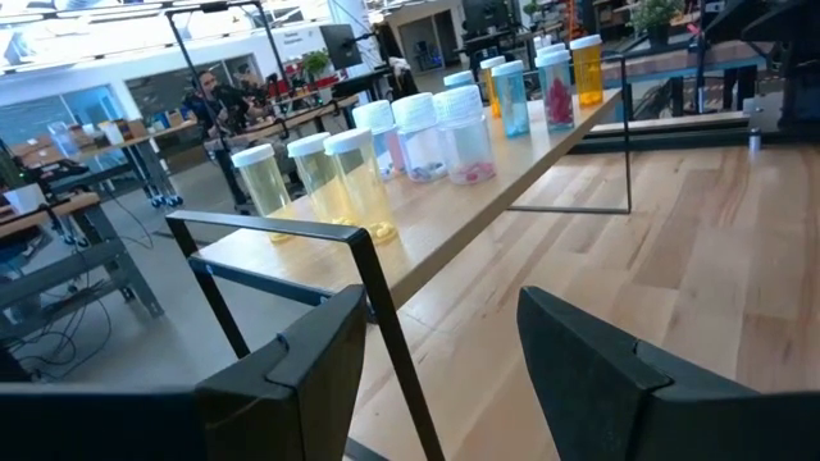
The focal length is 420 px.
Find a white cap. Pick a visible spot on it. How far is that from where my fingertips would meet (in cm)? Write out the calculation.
Where the fingertips would meet: pixel (451, 306), depth ≈ 11.0 cm
White cap: pixel (351, 140), depth ≈ 22.7 cm
Ahead = object depth − fingertip depth = 22.7 − 11.0 = 11.7 cm
Right of the fingertips ≈ -4.3 cm
Down from the fingertips ≈ -7.0 cm
Straight-line distance = √(ahead² + right² + down²) = √(11.7² + (-4.3)² + (-7.0)²) = 14.3 cm
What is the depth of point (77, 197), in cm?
229.0
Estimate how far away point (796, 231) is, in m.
0.378
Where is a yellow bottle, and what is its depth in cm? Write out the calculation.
Pixel: (254, 160)
Edges: (249, 191), (283, 179)
Span in pixels = √((283 − 249)² + (191 − 179)²) = 36 px
True span ≈ 2.3 cm
Depth = focal length × true span ÷ span in pixels = 420 × 2.3 ÷ 36 = 26.8 cm
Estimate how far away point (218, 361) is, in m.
1.916
